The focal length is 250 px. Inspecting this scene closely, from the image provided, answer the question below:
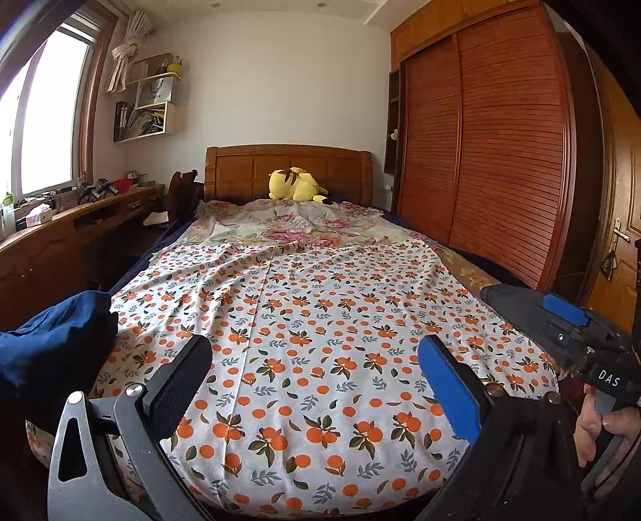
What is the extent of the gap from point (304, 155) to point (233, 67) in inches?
42.92

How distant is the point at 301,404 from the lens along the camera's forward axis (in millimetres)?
345

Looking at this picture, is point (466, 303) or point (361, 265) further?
point (361, 265)

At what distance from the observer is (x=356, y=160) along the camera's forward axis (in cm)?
201.6

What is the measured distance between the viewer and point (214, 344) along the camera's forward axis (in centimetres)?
46.6

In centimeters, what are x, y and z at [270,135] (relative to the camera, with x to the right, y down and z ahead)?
(-37.1, -114.1, 187.2)

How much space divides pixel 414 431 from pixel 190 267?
786 mm

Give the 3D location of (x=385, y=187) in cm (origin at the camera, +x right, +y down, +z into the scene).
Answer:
(68.6, -78.2, 221.5)

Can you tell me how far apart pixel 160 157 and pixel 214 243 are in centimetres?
146.1

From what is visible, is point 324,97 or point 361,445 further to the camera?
point 324,97

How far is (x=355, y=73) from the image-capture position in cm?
172.3

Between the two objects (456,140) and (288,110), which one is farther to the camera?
(288,110)

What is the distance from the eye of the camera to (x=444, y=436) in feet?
0.89

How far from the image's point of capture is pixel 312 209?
1.68m

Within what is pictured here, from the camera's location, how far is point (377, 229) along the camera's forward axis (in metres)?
1.32

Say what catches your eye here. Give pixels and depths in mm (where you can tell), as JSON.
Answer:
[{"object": "wooden bed", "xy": [288, 155], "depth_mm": 1900}, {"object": "crumpled dark blue garment", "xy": [52, 348]}, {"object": "pink floral sheet", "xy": [296, 228], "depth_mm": 1377}]

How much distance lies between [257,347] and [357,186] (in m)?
1.89

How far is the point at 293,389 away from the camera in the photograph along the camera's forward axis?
37.5 centimetres
